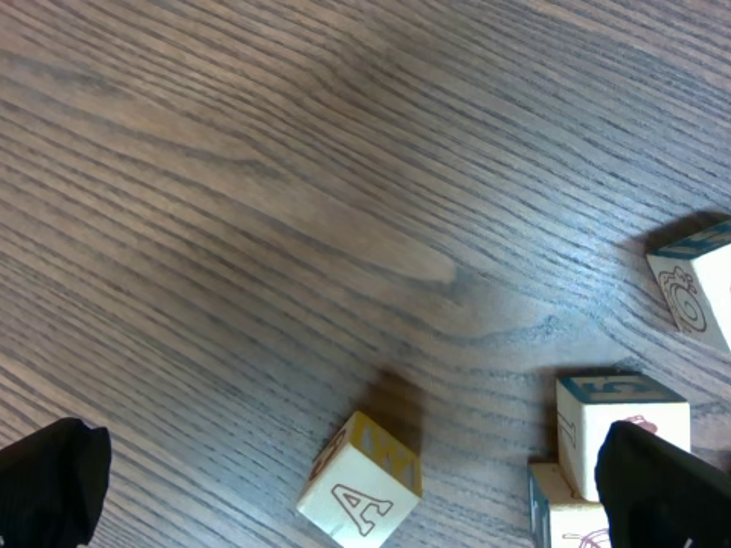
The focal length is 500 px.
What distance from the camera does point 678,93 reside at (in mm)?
170

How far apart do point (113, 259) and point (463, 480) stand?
16.2 cm

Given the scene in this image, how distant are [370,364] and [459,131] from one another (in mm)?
91

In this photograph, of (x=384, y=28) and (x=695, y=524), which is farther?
(x=384, y=28)

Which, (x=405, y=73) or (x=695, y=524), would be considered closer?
(x=695, y=524)

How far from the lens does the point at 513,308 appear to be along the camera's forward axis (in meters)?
0.180

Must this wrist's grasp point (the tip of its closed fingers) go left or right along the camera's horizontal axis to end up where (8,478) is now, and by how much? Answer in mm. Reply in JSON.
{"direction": "left", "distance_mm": 44}

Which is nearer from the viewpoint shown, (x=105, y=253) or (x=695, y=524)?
(x=695, y=524)

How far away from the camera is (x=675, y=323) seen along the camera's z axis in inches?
6.91

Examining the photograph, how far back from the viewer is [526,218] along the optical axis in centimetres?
17.8

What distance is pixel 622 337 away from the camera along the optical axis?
0.583 feet

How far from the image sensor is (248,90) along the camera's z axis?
183 millimetres

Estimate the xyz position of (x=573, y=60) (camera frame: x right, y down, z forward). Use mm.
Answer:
(71, -73, 172)

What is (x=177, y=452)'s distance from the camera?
7.76 inches

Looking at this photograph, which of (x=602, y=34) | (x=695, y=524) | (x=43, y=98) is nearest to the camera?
(x=695, y=524)

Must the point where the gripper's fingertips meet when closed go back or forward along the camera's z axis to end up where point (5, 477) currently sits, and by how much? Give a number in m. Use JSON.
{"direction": "back", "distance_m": 0.029}

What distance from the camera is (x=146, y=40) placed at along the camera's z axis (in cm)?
18.6

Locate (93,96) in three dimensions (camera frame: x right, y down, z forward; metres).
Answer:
(-0.108, -0.071, 0.189)

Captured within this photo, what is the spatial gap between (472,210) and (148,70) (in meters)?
0.135

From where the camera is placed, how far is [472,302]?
0.182m

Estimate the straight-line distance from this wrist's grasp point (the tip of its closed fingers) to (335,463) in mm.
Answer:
70

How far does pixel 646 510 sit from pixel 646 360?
4.29 inches

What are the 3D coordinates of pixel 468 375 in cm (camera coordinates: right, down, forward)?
(3.7, 3.7, 18.4)

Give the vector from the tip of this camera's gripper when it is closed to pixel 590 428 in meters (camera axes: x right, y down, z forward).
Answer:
(0.074, 0.012, 0.056)

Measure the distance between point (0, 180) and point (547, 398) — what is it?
23.3cm

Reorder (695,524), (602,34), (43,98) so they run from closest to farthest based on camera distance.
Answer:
(695,524) < (602,34) < (43,98)

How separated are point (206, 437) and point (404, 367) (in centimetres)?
8.5
